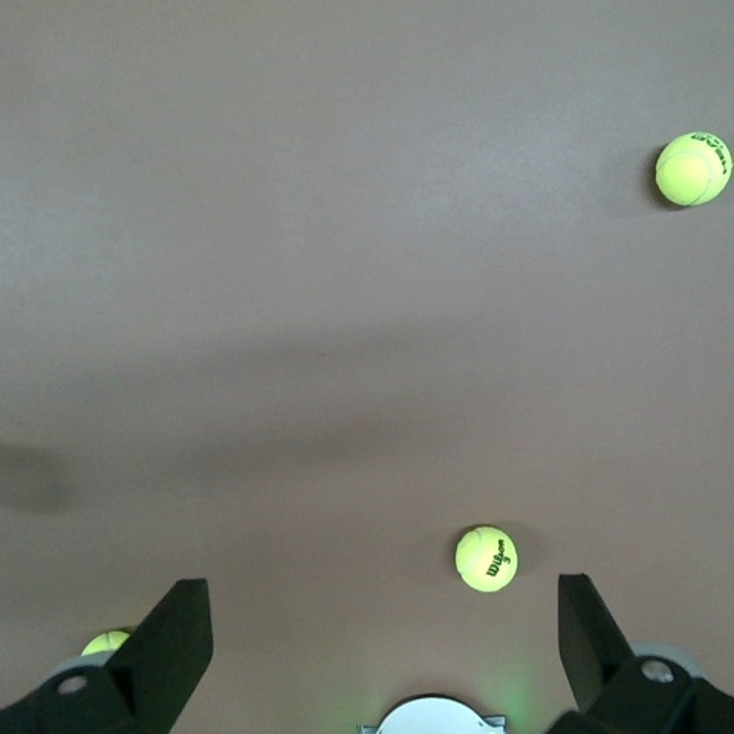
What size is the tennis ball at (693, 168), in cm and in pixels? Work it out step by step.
True size: about 6.5 cm
Opposite edges: (678, 137), (708, 199)
Apparent size = sqrt((708 - 678)^2 + (199 - 137)^2) = 69 px
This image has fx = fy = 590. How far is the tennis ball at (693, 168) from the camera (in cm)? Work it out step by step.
Depth = focal length * true size / apparent size = 590 * 6.5 / 69 = 55.6 cm
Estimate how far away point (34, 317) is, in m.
0.64
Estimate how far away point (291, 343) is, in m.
0.64
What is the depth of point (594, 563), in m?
0.69
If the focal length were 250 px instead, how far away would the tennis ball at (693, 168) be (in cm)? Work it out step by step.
Depth = focal length * true size / apparent size = 250 * 6.5 / 69 = 23.6 cm
